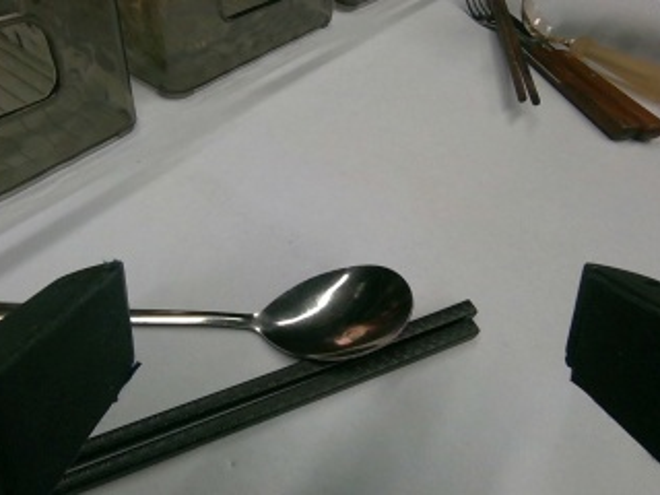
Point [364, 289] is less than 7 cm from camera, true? no
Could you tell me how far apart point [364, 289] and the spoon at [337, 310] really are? about 1.2 cm
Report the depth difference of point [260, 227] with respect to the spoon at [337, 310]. about 3.3 cm
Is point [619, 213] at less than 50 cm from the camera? yes
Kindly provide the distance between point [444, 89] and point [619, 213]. about 12.4 cm
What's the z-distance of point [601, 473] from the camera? about 14.4 cm
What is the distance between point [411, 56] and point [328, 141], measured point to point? about 12.3 cm
